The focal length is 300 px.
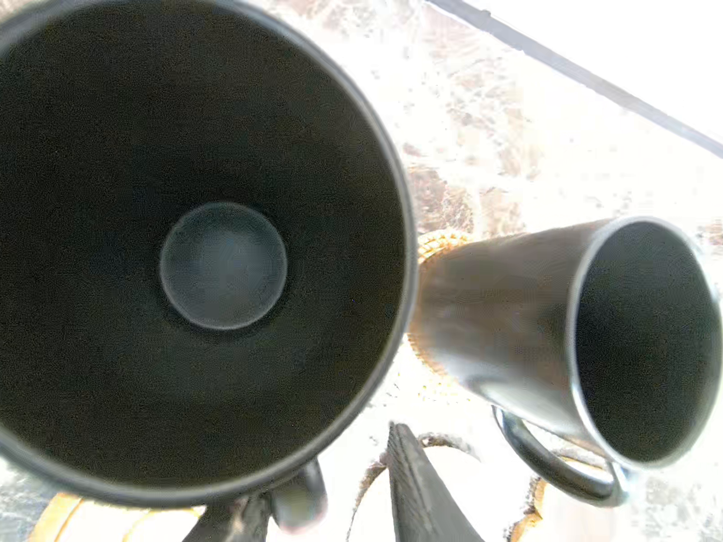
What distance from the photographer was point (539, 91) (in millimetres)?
246

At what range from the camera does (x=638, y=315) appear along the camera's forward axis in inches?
5.53

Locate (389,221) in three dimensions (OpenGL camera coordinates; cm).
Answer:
(0.6, 1.1, -7.3)

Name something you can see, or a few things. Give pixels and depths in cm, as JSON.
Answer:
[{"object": "matte black mug", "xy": [182, 235], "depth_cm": 13.5}]

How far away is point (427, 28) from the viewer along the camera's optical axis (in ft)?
0.690

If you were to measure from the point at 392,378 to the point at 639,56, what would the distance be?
340 millimetres

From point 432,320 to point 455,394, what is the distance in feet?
0.219

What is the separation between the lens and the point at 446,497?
0.067 metres

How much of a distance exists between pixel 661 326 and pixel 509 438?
0.091 metres

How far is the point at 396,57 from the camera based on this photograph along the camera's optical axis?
0.199 meters

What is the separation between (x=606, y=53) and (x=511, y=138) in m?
0.146

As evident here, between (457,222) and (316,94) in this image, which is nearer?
(316,94)

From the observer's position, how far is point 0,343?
0.049m

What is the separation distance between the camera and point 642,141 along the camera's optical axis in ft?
0.950

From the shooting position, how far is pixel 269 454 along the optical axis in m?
0.060

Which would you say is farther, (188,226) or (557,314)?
(188,226)

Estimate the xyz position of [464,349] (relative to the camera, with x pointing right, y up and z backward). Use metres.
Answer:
(0.045, -0.033, -0.141)
